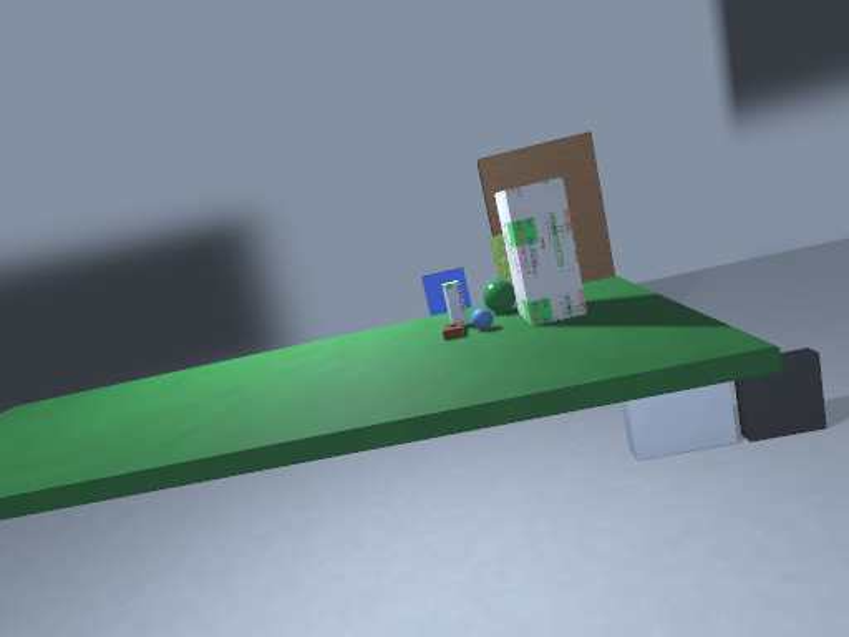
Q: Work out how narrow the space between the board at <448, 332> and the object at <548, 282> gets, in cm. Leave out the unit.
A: 11
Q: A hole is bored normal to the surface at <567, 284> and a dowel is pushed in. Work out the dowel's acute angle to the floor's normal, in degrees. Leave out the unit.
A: 90
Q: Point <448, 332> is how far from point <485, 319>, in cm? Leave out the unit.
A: 7
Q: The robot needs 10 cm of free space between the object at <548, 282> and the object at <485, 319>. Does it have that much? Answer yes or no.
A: No.
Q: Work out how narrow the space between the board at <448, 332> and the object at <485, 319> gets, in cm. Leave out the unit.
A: 2
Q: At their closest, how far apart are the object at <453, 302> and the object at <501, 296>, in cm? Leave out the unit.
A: 5
